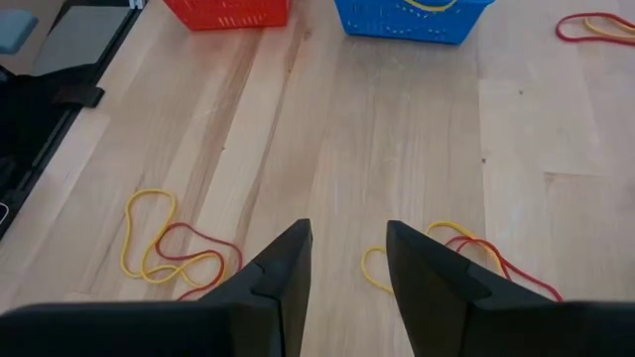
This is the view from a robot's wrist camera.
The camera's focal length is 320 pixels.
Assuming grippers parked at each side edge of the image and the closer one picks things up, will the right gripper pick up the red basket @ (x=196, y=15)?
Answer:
No
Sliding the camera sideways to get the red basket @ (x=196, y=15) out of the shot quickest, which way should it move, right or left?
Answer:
Right
